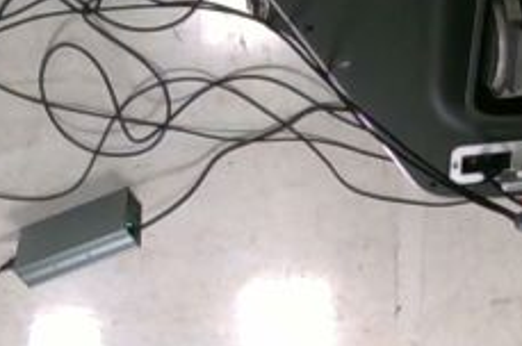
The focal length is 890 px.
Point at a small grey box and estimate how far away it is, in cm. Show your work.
Position in the image: (85, 235)
Opposite edges: (15, 261), (140, 213)
Apparent size = sqrt((140 - 15)**2 + (261 - 213)**2) = 134 px
Physical size ~ 21.8 cm
Distance from the camera = focal length * physical size / apparent size = 890 * 21.8 / 134 = 144.8 cm
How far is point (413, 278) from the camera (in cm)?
164.9
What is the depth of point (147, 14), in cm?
123.7
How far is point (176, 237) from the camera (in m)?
1.528
